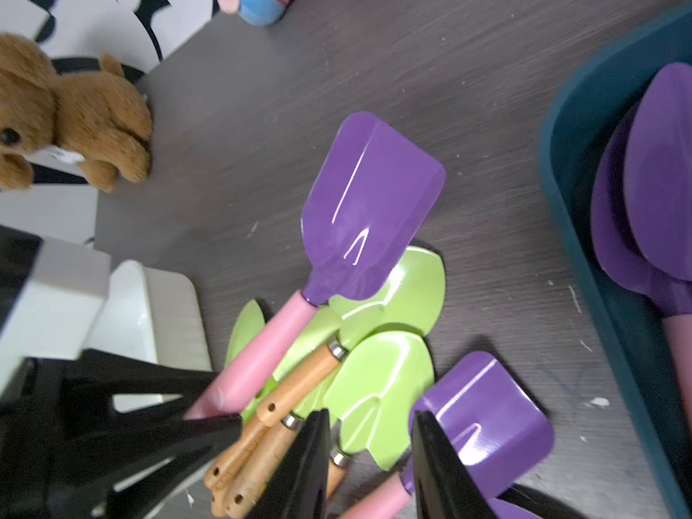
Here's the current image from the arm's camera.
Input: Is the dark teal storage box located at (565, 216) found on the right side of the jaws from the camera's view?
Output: yep
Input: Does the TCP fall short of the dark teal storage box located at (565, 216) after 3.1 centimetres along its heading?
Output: yep
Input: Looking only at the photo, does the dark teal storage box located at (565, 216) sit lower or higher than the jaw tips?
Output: higher
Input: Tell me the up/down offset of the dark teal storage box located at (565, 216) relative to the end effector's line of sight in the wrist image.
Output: up 4.1 centimetres
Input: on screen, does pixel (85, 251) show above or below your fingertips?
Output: above
